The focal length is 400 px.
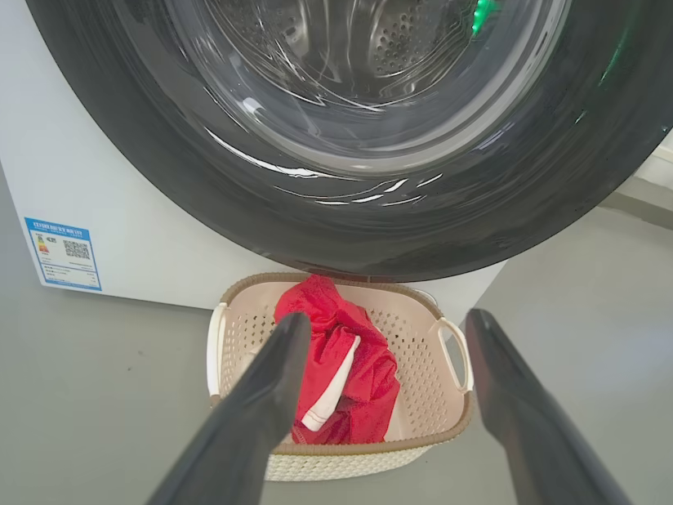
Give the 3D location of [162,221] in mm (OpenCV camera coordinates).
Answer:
(-193, -34, 472)

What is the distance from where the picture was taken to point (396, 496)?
460 mm

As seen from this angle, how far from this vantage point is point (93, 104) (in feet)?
1.143

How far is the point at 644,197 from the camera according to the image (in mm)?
1305

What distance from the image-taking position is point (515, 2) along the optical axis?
324mm

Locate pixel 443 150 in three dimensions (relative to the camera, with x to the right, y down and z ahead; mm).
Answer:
(106, -100, 381)

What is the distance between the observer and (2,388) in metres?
0.460

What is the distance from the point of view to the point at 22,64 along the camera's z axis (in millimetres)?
359

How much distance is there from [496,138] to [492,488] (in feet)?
1.434

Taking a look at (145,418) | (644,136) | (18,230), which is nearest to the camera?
(644,136)

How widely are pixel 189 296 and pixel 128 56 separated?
0.316 metres

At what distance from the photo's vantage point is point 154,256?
0.509 meters

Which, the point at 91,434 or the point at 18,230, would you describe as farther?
the point at 18,230

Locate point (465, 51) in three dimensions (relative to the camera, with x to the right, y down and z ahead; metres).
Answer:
(0.120, -0.187, 0.357)

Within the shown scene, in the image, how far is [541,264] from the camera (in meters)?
0.915

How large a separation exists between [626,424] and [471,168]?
1.897ft

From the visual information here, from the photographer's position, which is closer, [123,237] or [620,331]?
[123,237]

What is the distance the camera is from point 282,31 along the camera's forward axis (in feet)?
1.226

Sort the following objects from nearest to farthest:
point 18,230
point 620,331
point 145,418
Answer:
point 145,418 → point 18,230 → point 620,331

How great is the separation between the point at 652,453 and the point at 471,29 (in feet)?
2.321

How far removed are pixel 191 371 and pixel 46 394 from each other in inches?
5.90

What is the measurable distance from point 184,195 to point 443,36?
279 millimetres

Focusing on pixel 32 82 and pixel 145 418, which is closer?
pixel 32 82
